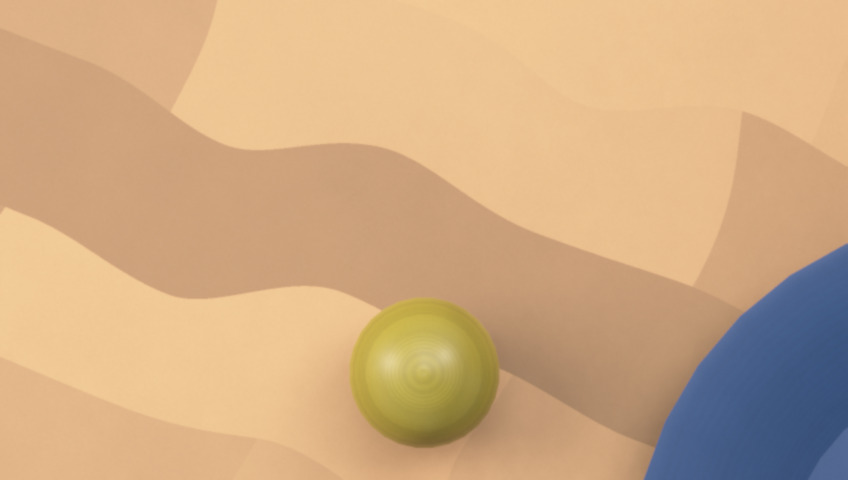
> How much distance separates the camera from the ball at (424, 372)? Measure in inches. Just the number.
18.4
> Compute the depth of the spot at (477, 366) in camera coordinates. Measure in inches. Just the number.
18.6
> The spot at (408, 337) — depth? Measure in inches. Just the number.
18.5
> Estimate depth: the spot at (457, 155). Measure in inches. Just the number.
20.0
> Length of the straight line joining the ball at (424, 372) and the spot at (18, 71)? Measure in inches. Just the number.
5.2
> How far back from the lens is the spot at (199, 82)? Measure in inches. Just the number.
20.1
